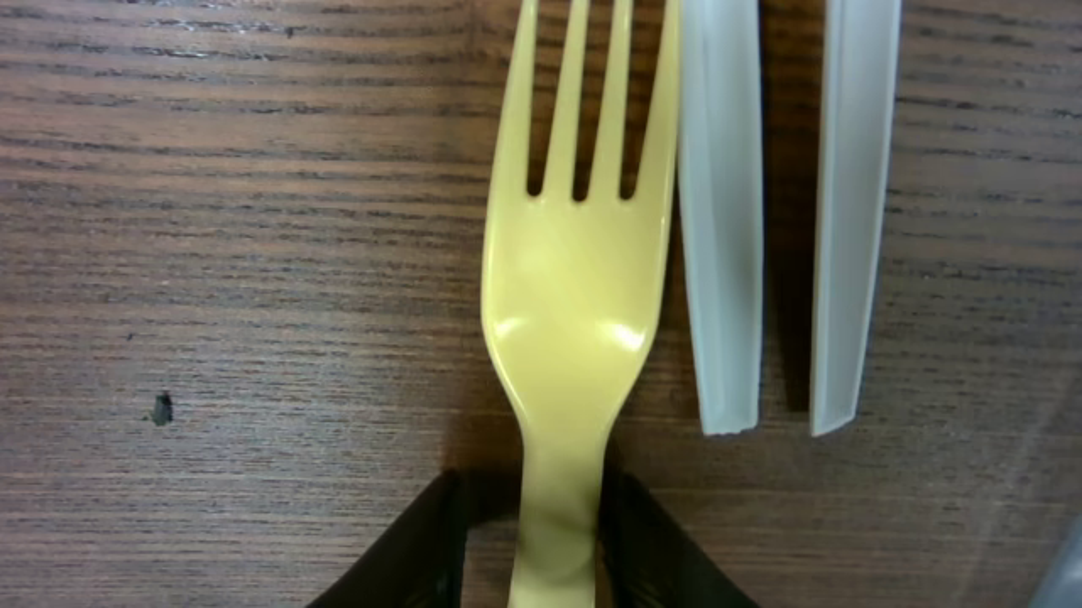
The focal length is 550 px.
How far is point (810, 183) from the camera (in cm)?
7.9
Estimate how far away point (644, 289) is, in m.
0.080
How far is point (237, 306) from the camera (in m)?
0.082
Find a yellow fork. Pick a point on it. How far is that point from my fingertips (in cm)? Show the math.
Where the fingertips would meet: pixel (536, 499), depth ≈ 9.5 cm
Yellow fork: pixel (572, 277), depth ≈ 7.9 cm
Forward = object depth - fingertip depth = 7.9 - 9.5 = -1.6 cm
Right of the fingertips ≈ 0.5 cm
Down from the fingertips ≈ -3.8 cm
Total distance = √(forward² + right² + down²) = √((-1.6)² + 0.5² + (-3.8)²) = 4.2 cm
